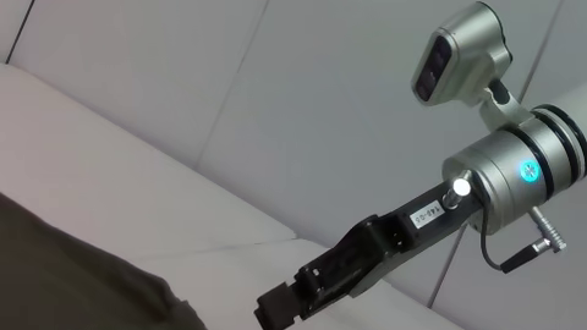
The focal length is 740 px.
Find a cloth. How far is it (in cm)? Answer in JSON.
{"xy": [69, 293], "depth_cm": 53.1}
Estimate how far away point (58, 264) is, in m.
0.566
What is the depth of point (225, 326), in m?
0.594
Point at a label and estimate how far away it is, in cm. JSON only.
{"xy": [431, 212], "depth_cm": 50.8}
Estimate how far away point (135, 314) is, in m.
0.539
